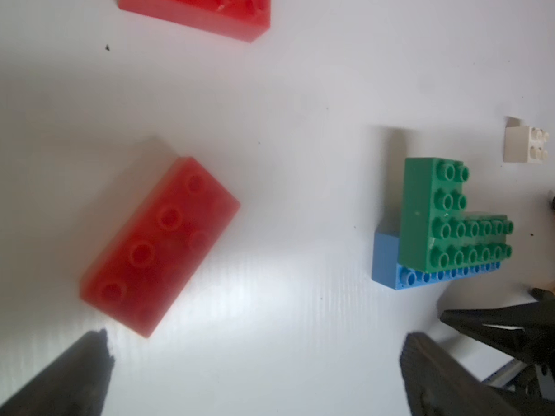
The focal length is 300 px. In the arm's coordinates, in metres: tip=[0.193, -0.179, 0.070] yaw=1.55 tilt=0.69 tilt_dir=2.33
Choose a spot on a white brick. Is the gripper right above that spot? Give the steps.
White brick: pixel (525, 145)
Spot straight below the gripper: (193, 285)
Offset right in the image ≈ 0.302 m
Offset up in the image ≈ 0.075 m
Image right, in the arm's axes = (cos(yaw), sin(yaw)) = (cos(1.55), sin(1.55)) = (0.021, 1.000)
Image up, in the arm's axes = (-sin(yaw), cos(yaw)) = (-1.000, 0.021)
Move = offset right × image right + offset up × image up = 0.302 × (0.021, 1.000) + 0.075 × (-1.000, 0.021) = (-0.069, 0.304) m
New position = tip + move = (0.193, -0.179) + (-0.069, 0.304) = (0.124, 0.125) m
Distance to move = √((-0.069)² + 0.304²) = 0.312 m
Lined up (within 0.02 m)? 0.312 ≥ 0.02, so no
